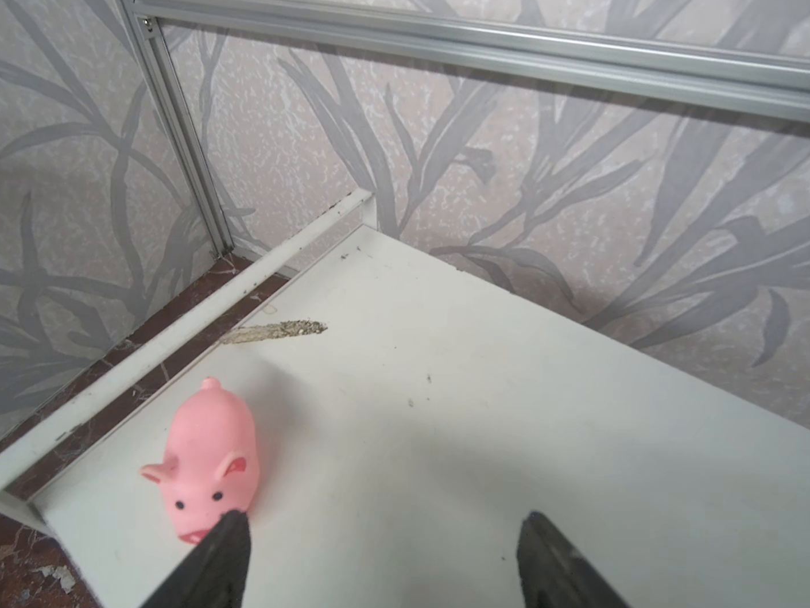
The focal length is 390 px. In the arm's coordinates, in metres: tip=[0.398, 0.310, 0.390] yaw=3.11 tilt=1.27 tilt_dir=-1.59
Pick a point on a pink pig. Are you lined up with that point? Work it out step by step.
Pink pig: pixel (206, 474)
Where the gripper would land, going straight down: (380, 578)
Gap right in the image ~ -0.054 m
Gap up in the image ~ 0.022 m
Image right, in the arm's axes = (cos(yaw), sin(yaw)) = (cos(3.11), sin(3.11)) = (-1.000, 0.032)
Image up, in the arm's axes = (-sin(yaw), cos(yaw)) = (-0.032, -1.000)
Move = gap right * image right + gap up * image up = -0.054 * (-1.000, 0.032) + 0.022 * (-0.032, -1.000) = (0.053, -0.024) m
New position = tip + move = (0.398, 0.310) + (0.053, -0.024) = (0.451, 0.286) m
Length of the move = sqrt(0.053**2 + (-0.024)**2) = 0.058 m
Lined up (within 0.02 m)? 0.058 >= 0.02, so no
